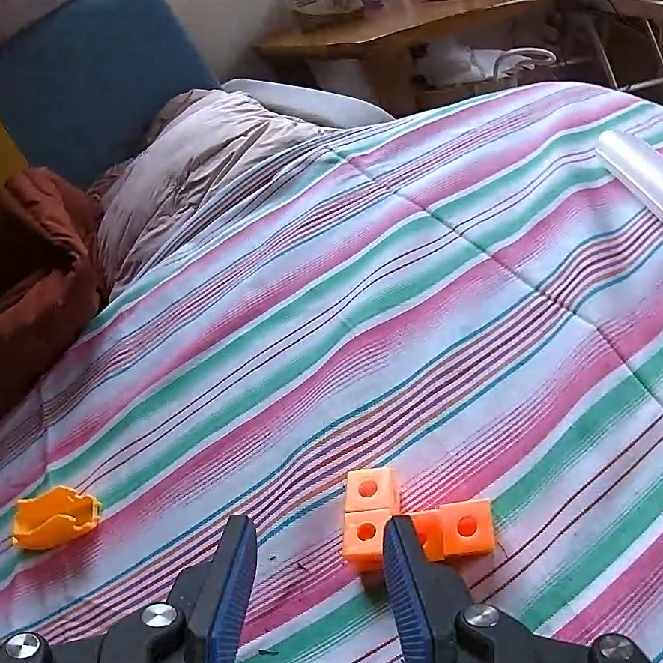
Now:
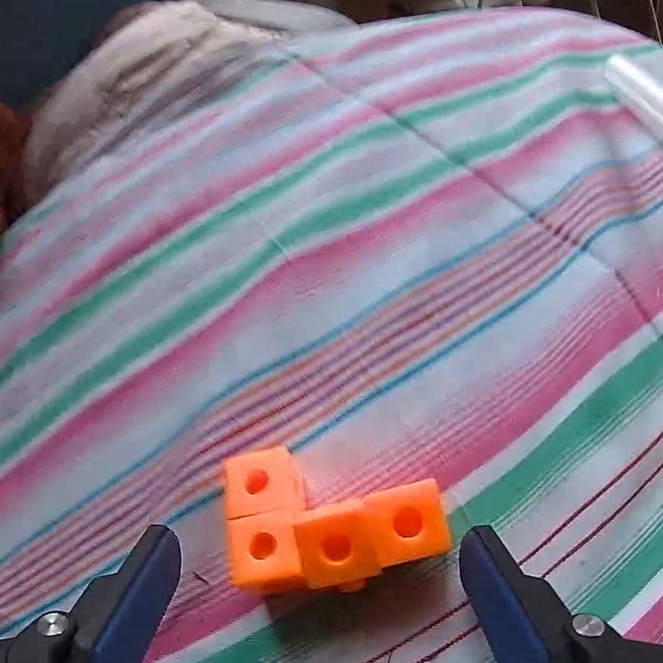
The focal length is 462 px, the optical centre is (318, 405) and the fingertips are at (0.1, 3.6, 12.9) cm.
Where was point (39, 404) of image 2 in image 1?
[155, 450]
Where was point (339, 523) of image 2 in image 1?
[420, 522]
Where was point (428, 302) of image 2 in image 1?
[461, 363]
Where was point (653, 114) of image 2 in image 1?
[634, 183]
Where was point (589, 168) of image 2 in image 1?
[582, 243]
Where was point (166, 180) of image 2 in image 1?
[249, 268]
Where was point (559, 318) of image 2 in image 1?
[555, 367]
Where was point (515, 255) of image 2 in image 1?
[523, 322]
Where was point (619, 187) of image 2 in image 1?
[606, 255]
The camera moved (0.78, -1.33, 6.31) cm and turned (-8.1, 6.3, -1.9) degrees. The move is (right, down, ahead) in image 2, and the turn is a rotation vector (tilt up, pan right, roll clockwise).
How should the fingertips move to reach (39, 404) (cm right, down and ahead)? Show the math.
Match in image 1: (155, 450)
Lens distortion: too large to triangulate
Depth ≈ 19.4 cm
Right of the camera ≈ -13.5 cm
Down from the camera ≈ -0.1 cm
Offset = (right, down, depth) - fingertips = (-13.5, -0.1, 19.4) - (0.1, 3.6, 12.9) = (-13.6, -3.7, 6.5) cm
Would the fingertips close on that exact spot? no
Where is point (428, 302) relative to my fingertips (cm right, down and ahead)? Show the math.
Match in image 1: (461, 363)
Lens distortion: too large to triangulate
Depth ≈ 16.5 cm
Right of the camera ≈ 4.1 cm
Down from the camera ≈ -3.8 cm
Offset = (right, down, depth) - fingertips = (4.1, -3.8, 16.5) - (0.1, 3.6, 12.9) = (4.0, -7.4, 3.6) cm
Would the fingertips close on that exact spot? no
